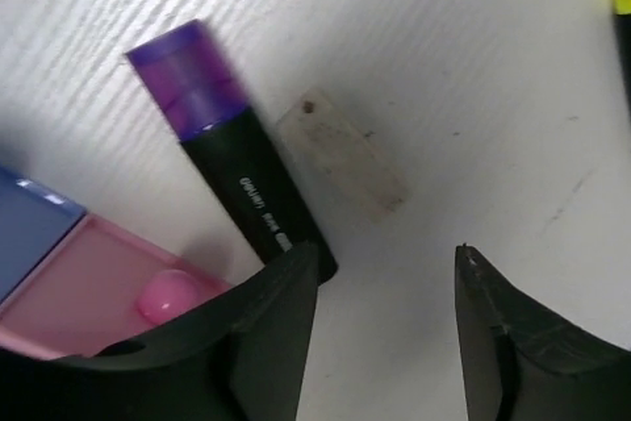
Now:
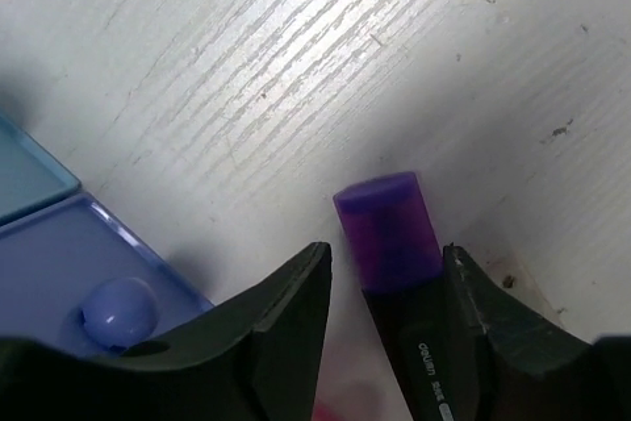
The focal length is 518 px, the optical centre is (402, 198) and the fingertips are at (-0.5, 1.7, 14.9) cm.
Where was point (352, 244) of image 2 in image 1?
[155, 94]
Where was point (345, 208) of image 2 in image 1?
[139, 61]
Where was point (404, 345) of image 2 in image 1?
[227, 184]
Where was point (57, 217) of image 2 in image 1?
out of view
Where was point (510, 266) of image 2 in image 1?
[310, 96]
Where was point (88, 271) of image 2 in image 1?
out of view
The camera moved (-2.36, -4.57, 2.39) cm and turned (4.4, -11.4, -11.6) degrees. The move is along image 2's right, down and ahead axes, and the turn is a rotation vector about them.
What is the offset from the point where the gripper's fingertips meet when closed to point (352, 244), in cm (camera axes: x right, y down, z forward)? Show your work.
In image 1: (155, 94)
Lens distortion: small
With the camera's turn undone = (155, 94) rotated by (-4.4, 11.4, 11.6) degrees = (293, 106)
Parallax in y = 106 − 244 = -138 px
Pixels from centre = 106 − 198 = -92 px
Depth = (focal length × move down − pixels from centre × move ahead) ÷ parallax = (518 × (-4.57) − (-92) × 2.39) ÷ (-138) = (-2367.26 − (-219.88)) ÷ (-138) = -2147.38 ÷ (-138) = 15.6 cm
Right of the camera = (x − centre x) × depth ÷ focal length = (352 − 402) × 15.6 ÷ 518 = -1.5 cm
Down from the camera = (y − centre y) × depth ÷ focal length = (244 − 198) × 15.6 ÷ 518 = 1.4 cm
From the fingertips = (right, down, depth) − fingertips = (-1.5, 1.4, 15.6) − (-0.5, 1.7, 14.9) = (-1.0, -0.3, 0.7) cm
Between the fingers? maybe
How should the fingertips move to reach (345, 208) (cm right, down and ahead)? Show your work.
In image 1: (139, 61)
Lens distortion: small
With the camera's turn undone = (139, 61) rotated by (-4.4, 11.4, 11.6) degrees = (287, 75)
Parallax in y = 75 − 208 = -133 px
Pixels from centre = 75 − 198 = -123 px
Depth = (focal length × move down − pixels from centre × move ahead) ÷ parallax = (518 × (-4.57) − (-123) × 2.39) ÷ (-133) = (-2367.26 − (-293.97)) ÷ (-133) = -2073.29 ÷ (-133) = 15.6 cm
Right of the camera = (x − centre x) × depth ÷ focal length = (345 − 402) × 15.6 ÷ 518 = -1.7 cm
Down from the camera = (y − centre y) × depth ÷ focal length = (208 − 198) × 15.6 ÷ 518 = 0.3 cm
From the fingertips = (right, down, depth) − fingertips = (-1.7, 0.3, 15.6) − (-0.5, 1.7, 14.9) = (-1.2, -1.4, 0.7) cm
Between the fingers? maybe
